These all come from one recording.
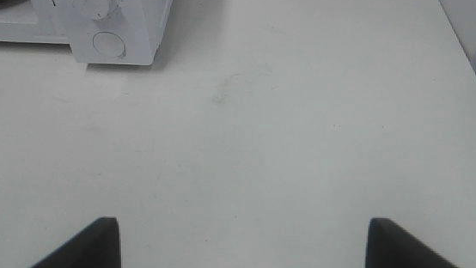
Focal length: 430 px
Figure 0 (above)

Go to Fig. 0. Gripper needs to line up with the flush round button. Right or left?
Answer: Left
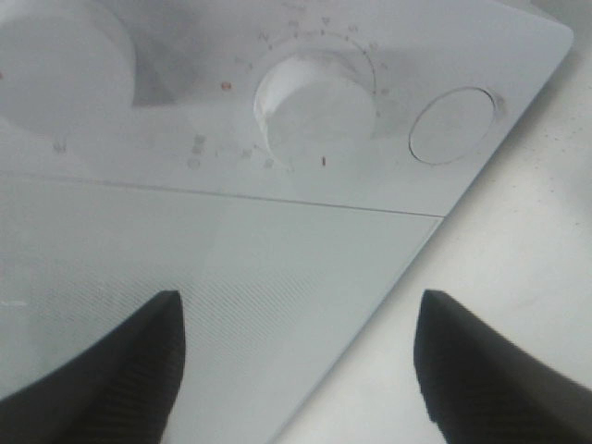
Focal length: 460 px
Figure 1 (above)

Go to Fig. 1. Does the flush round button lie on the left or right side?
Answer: Right
